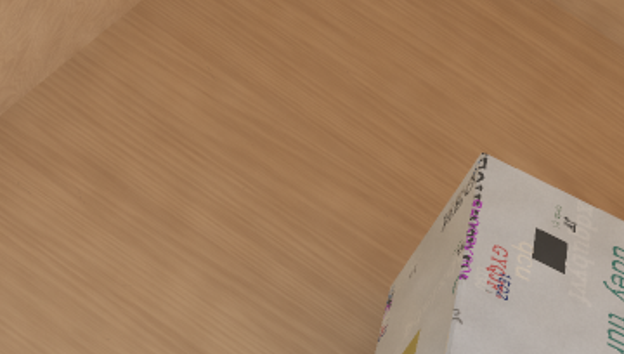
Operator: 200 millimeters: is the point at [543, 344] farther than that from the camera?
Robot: yes
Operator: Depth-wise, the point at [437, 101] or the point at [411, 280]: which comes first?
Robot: the point at [411, 280]
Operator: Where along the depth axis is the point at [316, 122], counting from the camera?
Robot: about 519 millimeters
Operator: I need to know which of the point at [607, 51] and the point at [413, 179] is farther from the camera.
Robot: the point at [607, 51]
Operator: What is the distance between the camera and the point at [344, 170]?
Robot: about 507 millimeters
